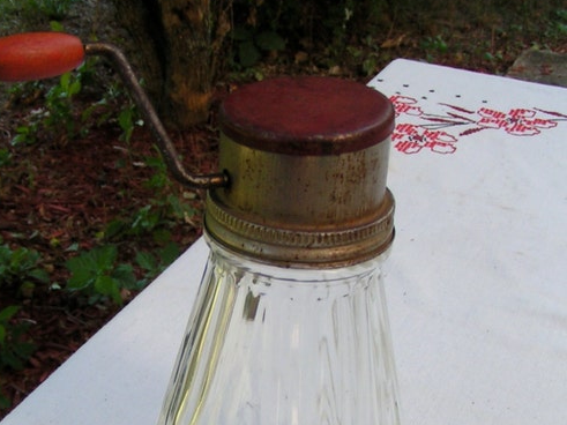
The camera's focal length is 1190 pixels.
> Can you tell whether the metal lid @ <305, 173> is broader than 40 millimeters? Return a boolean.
True
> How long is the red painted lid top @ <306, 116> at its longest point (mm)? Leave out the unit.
53
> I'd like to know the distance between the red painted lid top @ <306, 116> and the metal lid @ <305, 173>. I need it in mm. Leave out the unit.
19
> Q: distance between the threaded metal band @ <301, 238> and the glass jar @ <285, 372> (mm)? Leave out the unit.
72
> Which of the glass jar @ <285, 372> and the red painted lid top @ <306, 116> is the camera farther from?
glass jar
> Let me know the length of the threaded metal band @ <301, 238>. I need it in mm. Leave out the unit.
58
